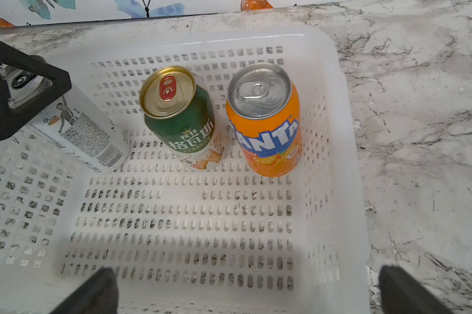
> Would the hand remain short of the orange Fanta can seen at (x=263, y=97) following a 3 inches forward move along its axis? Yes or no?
yes
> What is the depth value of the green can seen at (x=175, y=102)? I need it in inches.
approximately 9.7 inches
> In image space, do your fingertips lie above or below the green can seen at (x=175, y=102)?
below
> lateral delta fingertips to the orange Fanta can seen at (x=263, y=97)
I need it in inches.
right: 0.6 inches
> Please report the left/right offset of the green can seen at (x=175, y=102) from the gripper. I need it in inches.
left: 2.3 inches
